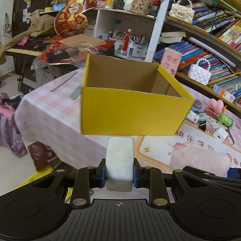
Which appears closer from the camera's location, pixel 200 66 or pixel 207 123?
pixel 207 123

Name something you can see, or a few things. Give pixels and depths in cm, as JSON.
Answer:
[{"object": "white block", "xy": [119, 159], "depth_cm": 12.6}]

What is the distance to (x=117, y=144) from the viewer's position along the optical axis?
0.14 meters

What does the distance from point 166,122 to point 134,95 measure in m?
0.12

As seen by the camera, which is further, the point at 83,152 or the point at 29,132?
the point at 29,132

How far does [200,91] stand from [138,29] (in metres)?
0.65

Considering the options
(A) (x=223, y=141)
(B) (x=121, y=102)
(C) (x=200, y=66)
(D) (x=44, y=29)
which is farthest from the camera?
(D) (x=44, y=29)

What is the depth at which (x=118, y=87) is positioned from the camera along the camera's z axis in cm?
46.8

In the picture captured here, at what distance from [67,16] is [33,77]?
1312 mm

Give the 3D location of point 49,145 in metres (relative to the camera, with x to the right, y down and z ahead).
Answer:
(-0.244, 0.081, 0.424)

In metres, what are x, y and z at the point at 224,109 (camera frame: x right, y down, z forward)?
(0.482, -0.059, 0.509)

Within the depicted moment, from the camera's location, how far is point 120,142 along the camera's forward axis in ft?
0.46

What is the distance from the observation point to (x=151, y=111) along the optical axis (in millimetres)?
280

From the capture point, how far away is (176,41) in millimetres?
620

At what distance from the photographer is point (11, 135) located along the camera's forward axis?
833 mm

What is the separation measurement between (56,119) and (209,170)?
0.34 m

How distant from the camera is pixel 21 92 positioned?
1066mm

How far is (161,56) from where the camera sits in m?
0.73
